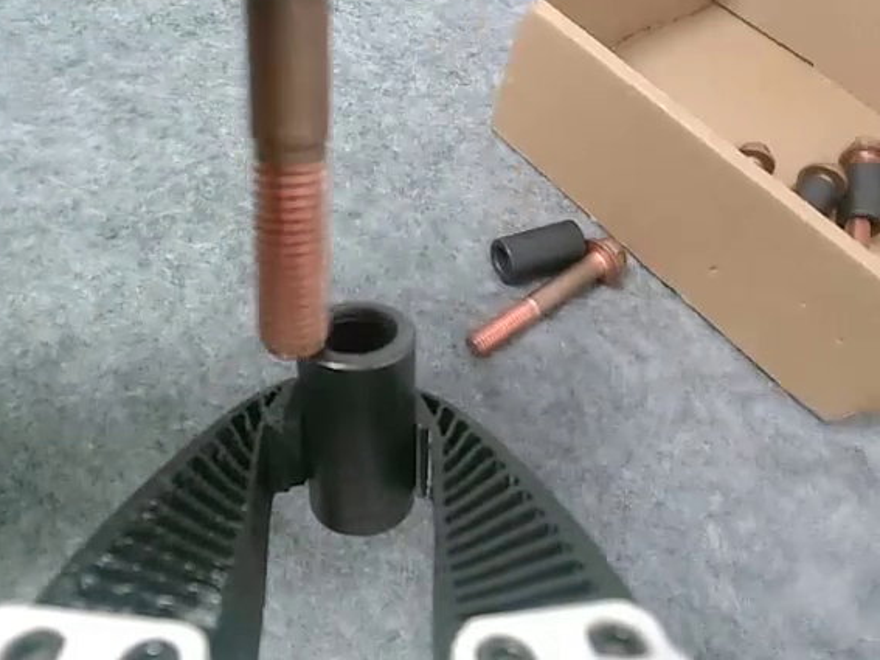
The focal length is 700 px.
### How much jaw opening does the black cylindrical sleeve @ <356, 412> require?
19 millimetres

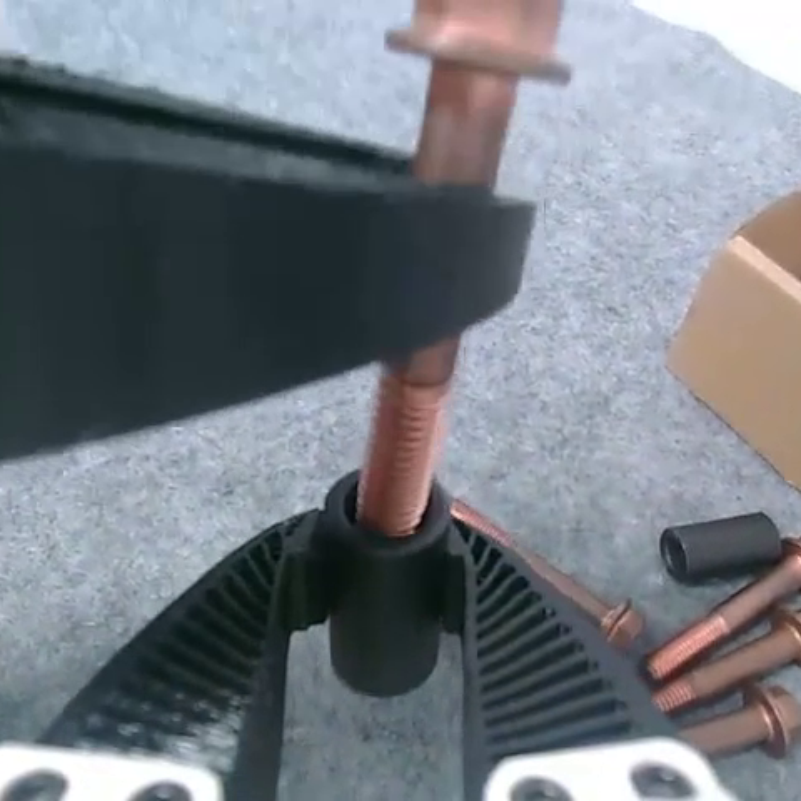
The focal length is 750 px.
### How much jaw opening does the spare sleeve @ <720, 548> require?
19 millimetres

